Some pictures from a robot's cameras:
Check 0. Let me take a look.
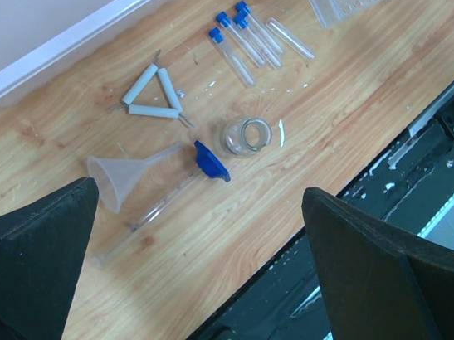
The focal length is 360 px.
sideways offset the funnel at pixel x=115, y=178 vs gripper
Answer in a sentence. The arm's lateral step to align the jaws with the funnel at pixel x=115, y=178 is 0.089 metres to the left.
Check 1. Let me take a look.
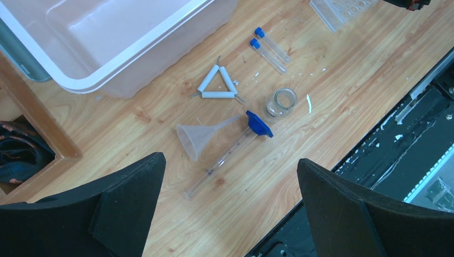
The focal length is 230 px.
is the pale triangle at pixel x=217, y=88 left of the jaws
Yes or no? Yes
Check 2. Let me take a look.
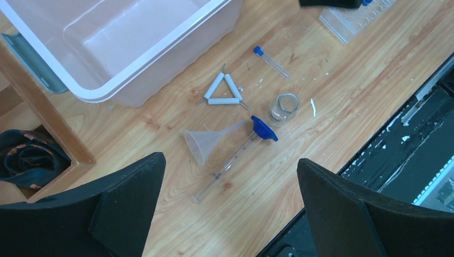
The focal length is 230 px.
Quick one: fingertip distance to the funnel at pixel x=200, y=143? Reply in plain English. Straight-line range from the fingertips to the funnel at pixel x=200, y=143: 0.223 metres.
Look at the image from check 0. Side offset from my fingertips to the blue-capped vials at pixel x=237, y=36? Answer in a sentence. To be in line with the blue-capped vials at pixel x=237, y=36, the fingertips should slide 0.042 metres to the right.
